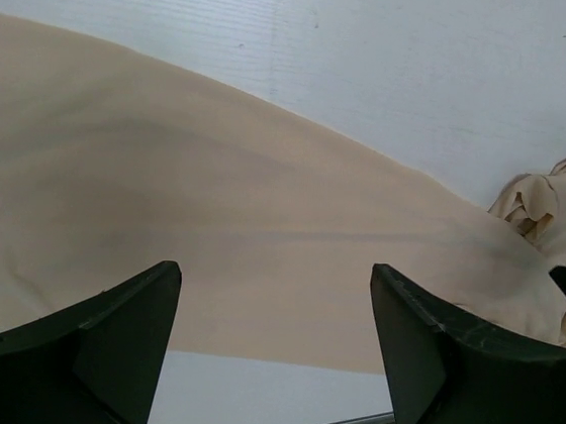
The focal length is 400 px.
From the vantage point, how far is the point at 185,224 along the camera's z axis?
0.317 meters

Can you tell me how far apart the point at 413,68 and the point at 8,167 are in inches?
12.24

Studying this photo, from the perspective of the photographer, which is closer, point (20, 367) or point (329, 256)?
point (20, 367)

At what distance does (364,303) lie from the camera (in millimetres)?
423

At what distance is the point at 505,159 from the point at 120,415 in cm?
42.9

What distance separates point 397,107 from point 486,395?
312mm

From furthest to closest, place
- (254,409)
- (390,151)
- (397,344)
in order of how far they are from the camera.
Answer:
(254,409) → (390,151) → (397,344)

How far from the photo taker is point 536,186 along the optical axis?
43.2cm

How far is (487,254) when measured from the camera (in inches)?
18.13

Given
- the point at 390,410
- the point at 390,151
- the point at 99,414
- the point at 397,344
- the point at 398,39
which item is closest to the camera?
the point at 99,414

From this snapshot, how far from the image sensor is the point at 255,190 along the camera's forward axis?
1.070 feet

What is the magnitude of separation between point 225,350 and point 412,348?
317 millimetres

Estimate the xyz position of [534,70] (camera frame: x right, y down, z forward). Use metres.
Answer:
(0.240, -0.135, 0.378)

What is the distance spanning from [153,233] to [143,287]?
0.668ft

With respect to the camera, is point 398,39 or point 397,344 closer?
point 397,344

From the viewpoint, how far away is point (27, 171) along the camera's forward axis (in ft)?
0.864

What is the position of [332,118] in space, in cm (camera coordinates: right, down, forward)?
(4.0, -7.6, 32.6)

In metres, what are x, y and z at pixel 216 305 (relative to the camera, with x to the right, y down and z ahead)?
(-0.060, 0.085, 0.359)

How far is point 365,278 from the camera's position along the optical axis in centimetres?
40.8

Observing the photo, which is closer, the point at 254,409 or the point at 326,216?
the point at 326,216

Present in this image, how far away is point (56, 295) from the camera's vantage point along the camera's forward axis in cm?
30.4

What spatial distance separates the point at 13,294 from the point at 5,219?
0.062 m

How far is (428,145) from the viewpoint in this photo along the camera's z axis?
0.370 metres
